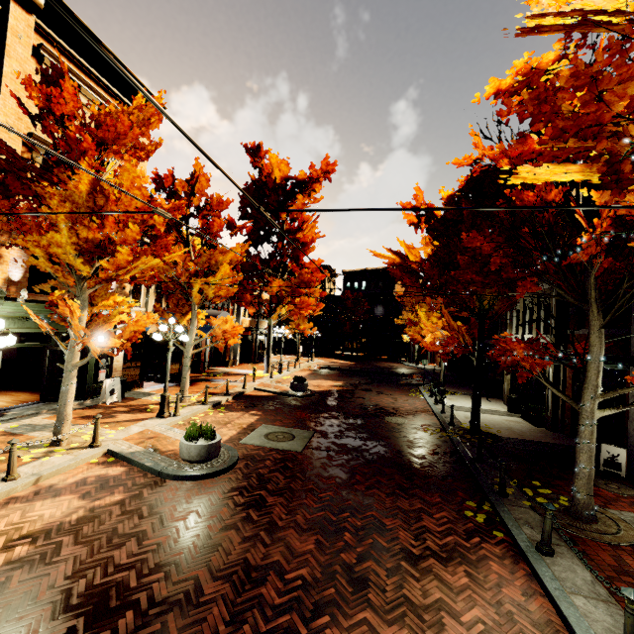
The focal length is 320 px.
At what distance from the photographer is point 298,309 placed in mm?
23422

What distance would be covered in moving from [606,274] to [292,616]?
9.61 m

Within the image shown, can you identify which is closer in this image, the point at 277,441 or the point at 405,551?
the point at 405,551

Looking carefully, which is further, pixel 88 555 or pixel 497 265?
pixel 497 265

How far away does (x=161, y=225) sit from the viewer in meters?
9.33

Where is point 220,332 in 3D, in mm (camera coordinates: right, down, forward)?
(-4266, 678, 14000)

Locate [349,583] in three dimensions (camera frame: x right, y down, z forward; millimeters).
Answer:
(486, 4027, 4781)

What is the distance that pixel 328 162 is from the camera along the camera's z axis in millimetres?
23688

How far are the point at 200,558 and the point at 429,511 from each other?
4699mm

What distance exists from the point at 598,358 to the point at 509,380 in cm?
1270

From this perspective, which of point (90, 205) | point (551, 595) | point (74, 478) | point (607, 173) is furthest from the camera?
point (90, 205)

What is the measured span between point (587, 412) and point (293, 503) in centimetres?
666

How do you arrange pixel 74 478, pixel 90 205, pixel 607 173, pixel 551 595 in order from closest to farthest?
pixel 607 173, pixel 551 595, pixel 74 478, pixel 90 205

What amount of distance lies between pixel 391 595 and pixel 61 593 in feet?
15.0

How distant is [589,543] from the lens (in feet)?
19.6

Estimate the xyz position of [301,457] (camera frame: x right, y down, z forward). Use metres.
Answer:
(-0.45, 4.13, 9.34)

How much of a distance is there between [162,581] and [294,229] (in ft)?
73.6

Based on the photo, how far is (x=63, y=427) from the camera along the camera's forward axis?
8.66 metres

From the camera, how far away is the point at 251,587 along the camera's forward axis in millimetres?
4586

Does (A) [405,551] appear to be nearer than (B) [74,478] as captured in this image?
Yes

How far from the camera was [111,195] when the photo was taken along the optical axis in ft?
25.4

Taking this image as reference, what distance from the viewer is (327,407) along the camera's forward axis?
15.5 m

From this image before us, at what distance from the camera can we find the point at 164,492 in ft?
22.7
